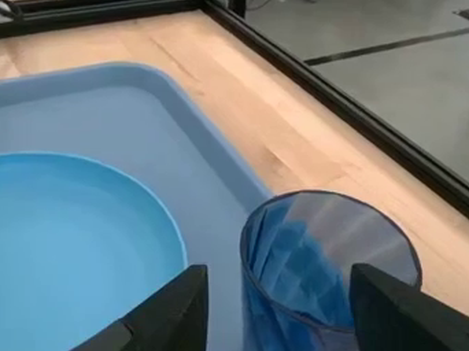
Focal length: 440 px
I need to know which of the dark-blue translucent tumbler cup and the sharply tray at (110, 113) is closer to the gripper fingertips. Tell me briefly.
The dark-blue translucent tumbler cup is nearer.
